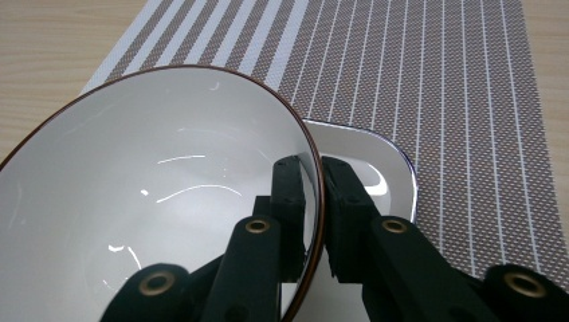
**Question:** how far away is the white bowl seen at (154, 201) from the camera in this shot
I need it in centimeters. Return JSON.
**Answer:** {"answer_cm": 14.4}

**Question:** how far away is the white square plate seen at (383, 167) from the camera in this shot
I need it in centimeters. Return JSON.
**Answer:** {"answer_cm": 14.9}

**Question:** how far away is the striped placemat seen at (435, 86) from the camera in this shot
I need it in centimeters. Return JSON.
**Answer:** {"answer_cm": 18.0}

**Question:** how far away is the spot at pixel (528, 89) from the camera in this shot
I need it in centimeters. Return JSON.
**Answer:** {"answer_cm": 17.1}

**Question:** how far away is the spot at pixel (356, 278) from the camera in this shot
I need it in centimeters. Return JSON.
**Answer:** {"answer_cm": 7.4}

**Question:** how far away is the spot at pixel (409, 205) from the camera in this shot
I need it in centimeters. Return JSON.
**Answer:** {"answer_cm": 13.4}

